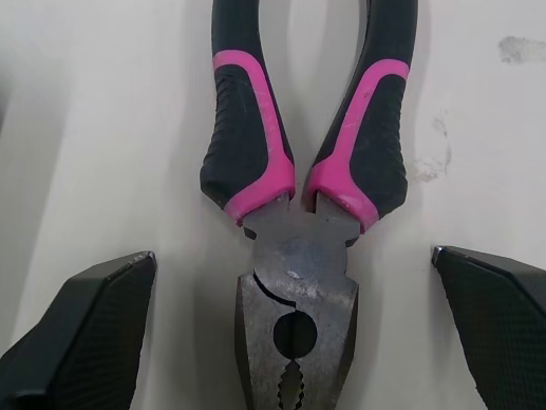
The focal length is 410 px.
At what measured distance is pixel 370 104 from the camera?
0.10 metres

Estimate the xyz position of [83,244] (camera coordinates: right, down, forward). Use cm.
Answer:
(-4.8, 1.0, 10.4)

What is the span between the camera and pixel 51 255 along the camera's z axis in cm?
10.2

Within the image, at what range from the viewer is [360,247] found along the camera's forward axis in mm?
104

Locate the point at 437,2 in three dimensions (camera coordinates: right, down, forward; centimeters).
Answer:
(5.0, -6.1, 13.1)

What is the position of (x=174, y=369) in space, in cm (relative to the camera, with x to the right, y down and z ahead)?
(-2.3, 3.9, 9.5)

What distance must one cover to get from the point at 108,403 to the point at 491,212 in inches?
3.88

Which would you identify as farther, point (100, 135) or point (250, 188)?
point (100, 135)

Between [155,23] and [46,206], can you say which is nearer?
[46,206]

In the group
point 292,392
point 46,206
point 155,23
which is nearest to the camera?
point 292,392

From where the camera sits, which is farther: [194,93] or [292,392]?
[194,93]

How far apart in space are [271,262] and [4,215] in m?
0.07

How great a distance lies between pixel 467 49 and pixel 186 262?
10.1cm

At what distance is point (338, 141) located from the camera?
0.321 ft

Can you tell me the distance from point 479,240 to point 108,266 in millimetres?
89

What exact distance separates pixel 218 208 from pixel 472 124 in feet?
0.24

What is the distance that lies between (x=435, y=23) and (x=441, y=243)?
6.8 cm

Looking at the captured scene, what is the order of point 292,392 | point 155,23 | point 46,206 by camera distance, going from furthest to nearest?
point 155,23 > point 46,206 > point 292,392

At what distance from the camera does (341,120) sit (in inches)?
3.96

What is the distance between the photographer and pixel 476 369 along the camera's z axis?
3.26 inches

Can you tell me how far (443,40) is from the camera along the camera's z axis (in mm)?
126

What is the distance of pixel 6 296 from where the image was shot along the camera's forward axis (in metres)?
0.10

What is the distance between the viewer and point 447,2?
131mm
